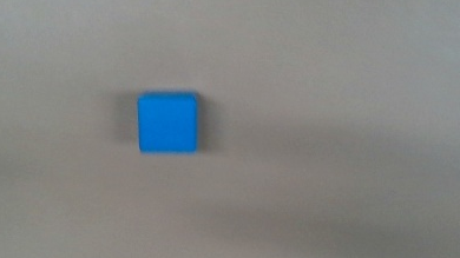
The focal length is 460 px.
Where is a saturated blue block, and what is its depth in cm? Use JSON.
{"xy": [168, 113], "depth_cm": 39.4}
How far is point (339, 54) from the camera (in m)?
0.422
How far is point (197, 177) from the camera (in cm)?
45.7
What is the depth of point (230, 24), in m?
0.416
